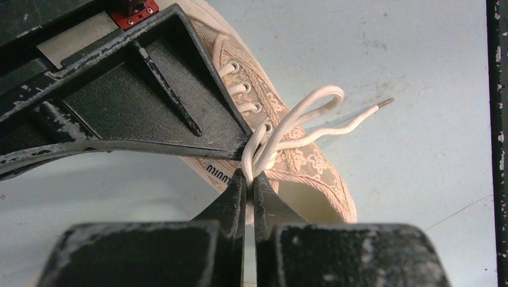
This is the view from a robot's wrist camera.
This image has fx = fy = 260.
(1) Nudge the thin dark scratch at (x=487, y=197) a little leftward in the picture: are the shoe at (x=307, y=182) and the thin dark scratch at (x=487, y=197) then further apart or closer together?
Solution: Closer together.
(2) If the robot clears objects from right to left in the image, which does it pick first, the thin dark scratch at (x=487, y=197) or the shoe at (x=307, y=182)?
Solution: The thin dark scratch.
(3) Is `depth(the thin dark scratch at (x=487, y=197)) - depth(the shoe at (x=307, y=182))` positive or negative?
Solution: Positive.
